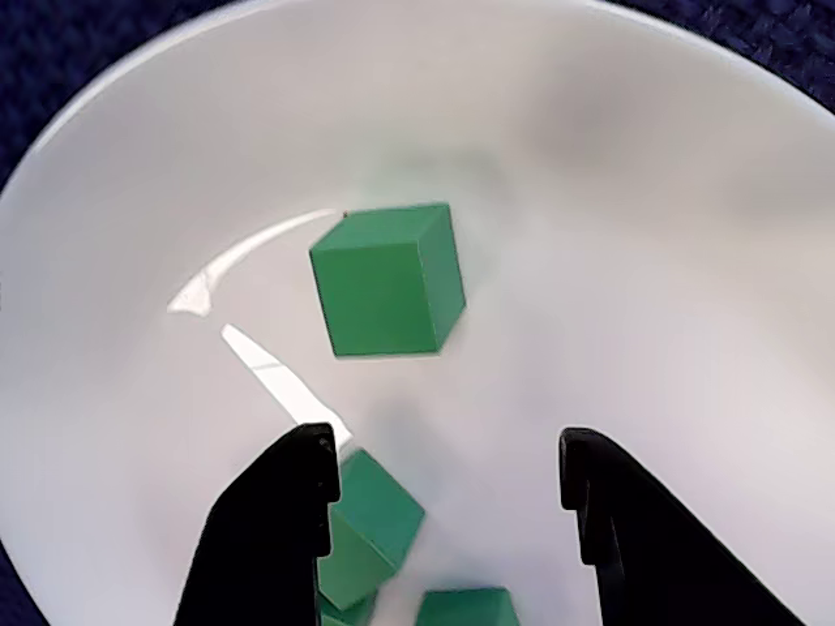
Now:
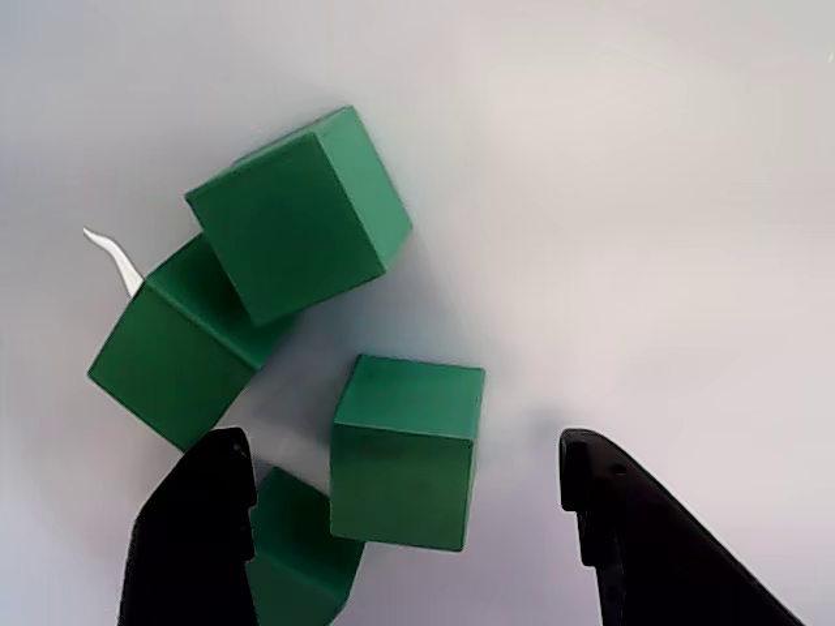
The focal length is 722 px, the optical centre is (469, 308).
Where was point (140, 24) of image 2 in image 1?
[226, 378]
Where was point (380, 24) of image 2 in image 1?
[368, 367]
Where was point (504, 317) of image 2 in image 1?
[496, 517]
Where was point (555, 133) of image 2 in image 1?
[491, 413]
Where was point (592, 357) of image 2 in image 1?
[558, 530]
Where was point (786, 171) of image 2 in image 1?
[654, 399]
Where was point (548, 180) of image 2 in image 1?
[496, 440]
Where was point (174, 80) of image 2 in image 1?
[261, 411]
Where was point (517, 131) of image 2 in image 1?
[468, 416]
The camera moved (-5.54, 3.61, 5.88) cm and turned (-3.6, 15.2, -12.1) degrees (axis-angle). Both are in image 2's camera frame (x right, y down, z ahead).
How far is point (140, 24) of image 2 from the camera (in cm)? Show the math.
Match in image 1: (226, 378)
Lens distortion: too large to triangulate
Depth: about 9.7 cm
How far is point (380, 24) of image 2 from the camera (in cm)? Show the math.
Match in image 1: (368, 367)
Lens distortion: too large to triangulate
Depth: about 9.8 cm
